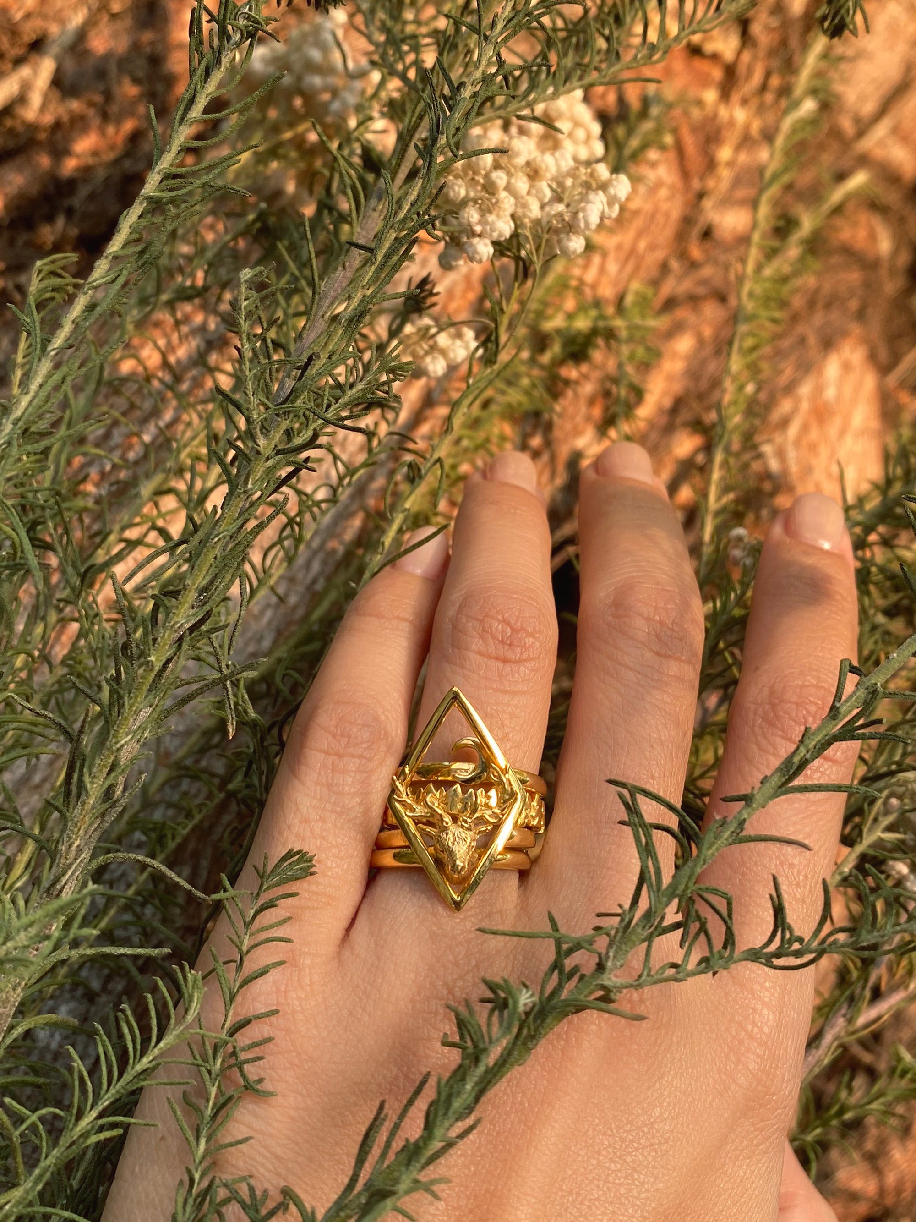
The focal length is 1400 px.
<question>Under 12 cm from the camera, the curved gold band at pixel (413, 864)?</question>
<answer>no</answer>
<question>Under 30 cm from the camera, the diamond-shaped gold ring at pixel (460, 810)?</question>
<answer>yes</answer>
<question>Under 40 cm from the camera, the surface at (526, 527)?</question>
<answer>yes</answer>
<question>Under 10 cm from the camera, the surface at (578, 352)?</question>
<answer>no</answer>
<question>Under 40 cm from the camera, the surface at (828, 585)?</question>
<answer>yes</answer>
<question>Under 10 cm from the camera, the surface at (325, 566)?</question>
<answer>no</answer>
